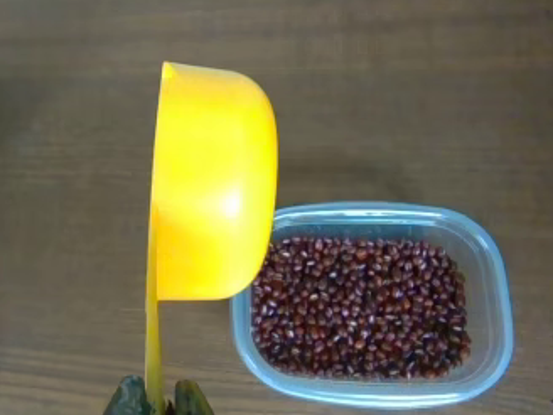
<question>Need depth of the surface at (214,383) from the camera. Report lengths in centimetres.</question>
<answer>39.5 cm</answer>
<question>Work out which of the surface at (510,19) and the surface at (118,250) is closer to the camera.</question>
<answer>the surface at (118,250)</answer>
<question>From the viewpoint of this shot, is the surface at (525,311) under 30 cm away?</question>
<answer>no</answer>
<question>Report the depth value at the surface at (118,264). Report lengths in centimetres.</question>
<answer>41.6 cm</answer>
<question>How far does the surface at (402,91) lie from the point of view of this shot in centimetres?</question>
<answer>47.7 cm</answer>
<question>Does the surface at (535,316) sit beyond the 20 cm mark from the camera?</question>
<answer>yes</answer>
